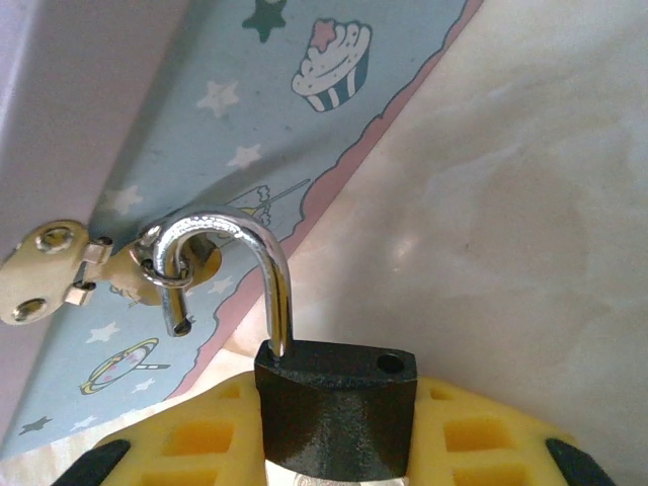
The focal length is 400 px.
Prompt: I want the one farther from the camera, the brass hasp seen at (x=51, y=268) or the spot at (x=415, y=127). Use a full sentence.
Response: Comparing the brass hasp seen at (x=51, y=268) with the spot at (x=415, y=127), the object at greater depth is the spot at (x=415, y=127).

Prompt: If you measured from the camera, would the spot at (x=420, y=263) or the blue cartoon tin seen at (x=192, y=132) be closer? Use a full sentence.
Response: Of the spot at (x=420, y=263) and the blue cartoon tin seen at (x=192, y=132), the one in front from the camera's view is the blue cartoon tin seen at (x=192, y=132).

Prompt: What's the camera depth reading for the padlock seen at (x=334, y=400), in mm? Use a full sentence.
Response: The padlock seen at (x=334, y=400) appears at a camera distance of 75 millimeters.

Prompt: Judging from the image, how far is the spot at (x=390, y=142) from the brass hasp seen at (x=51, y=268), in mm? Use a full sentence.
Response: A straight line from the spot at (x=390, y=142) to the brass hasp seen at (x=51, y=268) would be 75 millimeters long.

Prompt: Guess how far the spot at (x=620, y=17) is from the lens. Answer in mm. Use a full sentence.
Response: The camera sees the spot at (x=620, y=17) at a depth of 70 millimeters.

